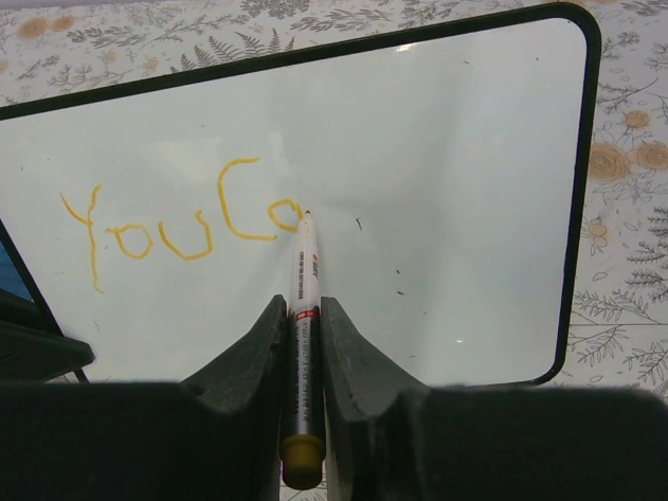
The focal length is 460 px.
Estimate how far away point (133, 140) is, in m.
0.220
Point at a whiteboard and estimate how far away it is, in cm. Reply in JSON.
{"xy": [146, 180], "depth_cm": 22.9}
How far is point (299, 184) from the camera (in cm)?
22.8
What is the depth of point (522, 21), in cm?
19.1
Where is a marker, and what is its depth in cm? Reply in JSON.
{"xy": [302, 437], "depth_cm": 9.2}
